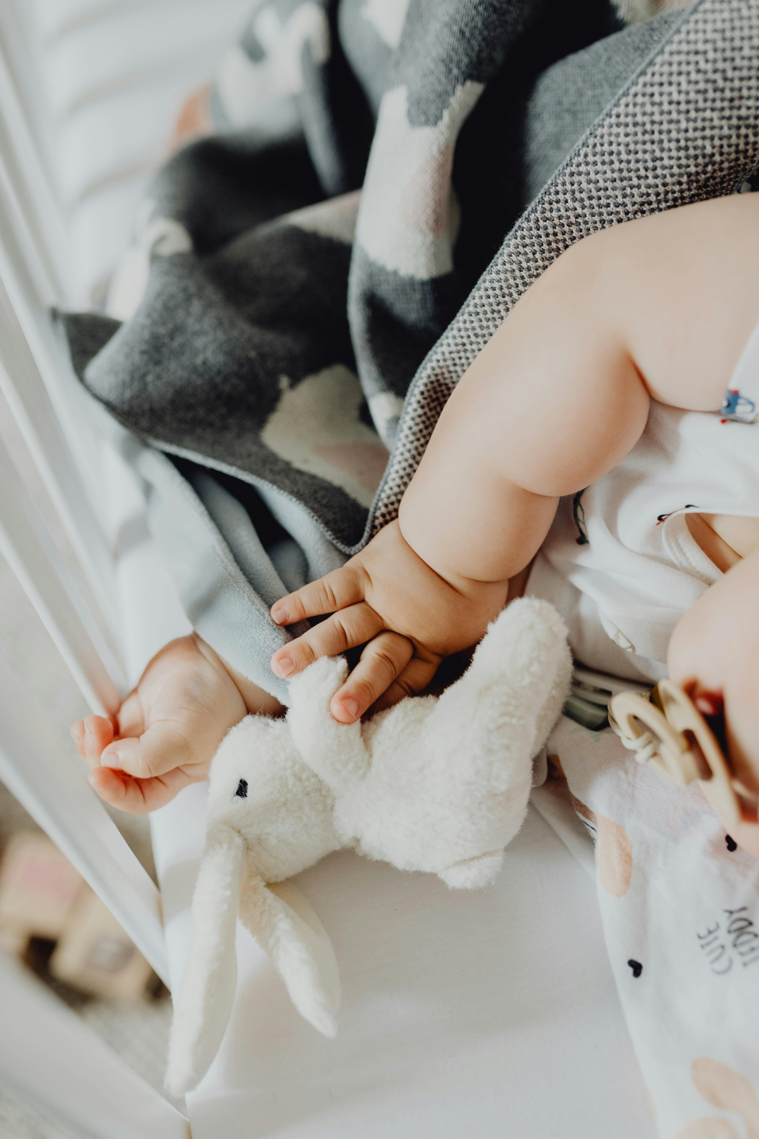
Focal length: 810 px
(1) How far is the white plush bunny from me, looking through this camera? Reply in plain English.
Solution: Depth: 317 mm.
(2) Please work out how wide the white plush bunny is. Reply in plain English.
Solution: Something like 96 mm.
